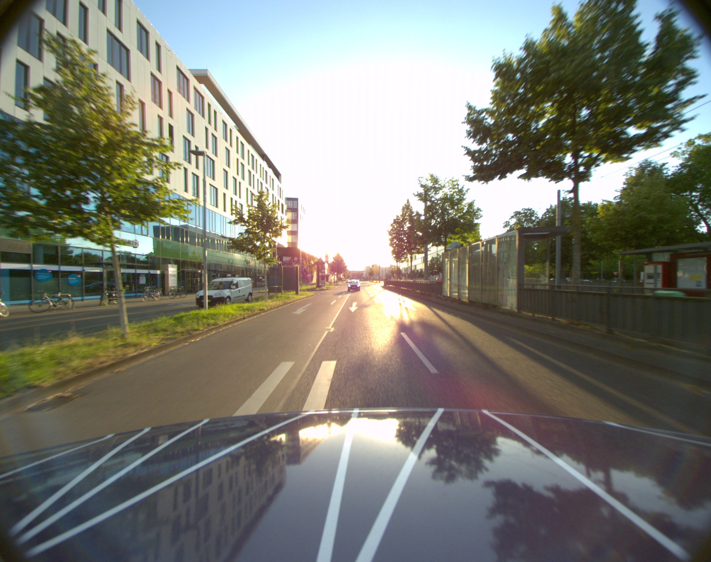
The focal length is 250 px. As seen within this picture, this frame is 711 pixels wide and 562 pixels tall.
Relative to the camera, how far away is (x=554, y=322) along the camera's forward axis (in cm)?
639

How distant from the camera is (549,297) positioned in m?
6.58

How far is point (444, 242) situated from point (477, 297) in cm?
687

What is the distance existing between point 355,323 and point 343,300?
33.9 ft

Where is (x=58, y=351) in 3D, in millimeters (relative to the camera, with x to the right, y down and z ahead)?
(-6901, 1565, 5783)

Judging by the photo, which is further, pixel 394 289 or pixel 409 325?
pixel 394 289

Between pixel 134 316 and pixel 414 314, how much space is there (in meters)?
13.7

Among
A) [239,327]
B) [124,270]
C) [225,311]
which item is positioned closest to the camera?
[239,327]

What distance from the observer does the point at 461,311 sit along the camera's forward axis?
10.8m

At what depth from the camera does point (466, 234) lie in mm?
14765

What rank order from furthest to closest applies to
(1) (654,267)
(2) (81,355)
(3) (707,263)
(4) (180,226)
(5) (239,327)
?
1. (1) (654,267)
2. (3) (707,263)
3. (5) (239,327)
4. (4) (180,226)
5. (2) (81,355)

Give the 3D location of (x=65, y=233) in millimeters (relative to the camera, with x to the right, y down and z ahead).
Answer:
(-6154, -1062, 5282)

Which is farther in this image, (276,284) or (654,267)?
(276,284)

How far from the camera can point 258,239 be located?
51.2ft

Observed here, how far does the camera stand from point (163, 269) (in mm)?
24865

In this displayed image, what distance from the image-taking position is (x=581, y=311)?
5.61m

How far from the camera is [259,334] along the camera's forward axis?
8.09 m

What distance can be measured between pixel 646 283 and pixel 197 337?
75.4 ft

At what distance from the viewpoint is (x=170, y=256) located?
2537 cm

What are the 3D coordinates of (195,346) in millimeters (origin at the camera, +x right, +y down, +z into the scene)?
(-4393, 1702, 6802)

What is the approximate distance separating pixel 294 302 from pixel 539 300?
48.4ft

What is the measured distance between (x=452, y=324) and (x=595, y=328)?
3.88 meters

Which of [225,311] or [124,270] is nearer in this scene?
[225,311]
